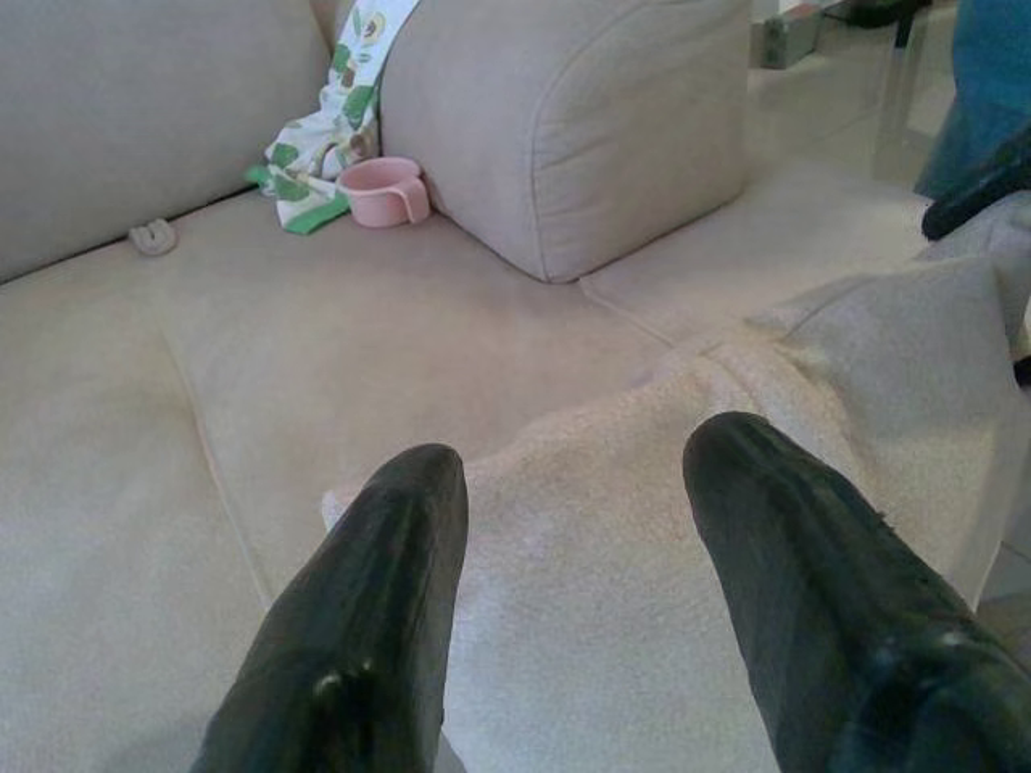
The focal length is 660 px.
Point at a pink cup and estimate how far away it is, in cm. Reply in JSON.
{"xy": [384, 189], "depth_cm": 56.4}
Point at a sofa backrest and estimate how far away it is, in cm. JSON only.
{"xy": [574, 128], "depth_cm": 42.4}
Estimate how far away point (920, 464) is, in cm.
22.0
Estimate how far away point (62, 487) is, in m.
0.41
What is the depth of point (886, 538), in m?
0.07
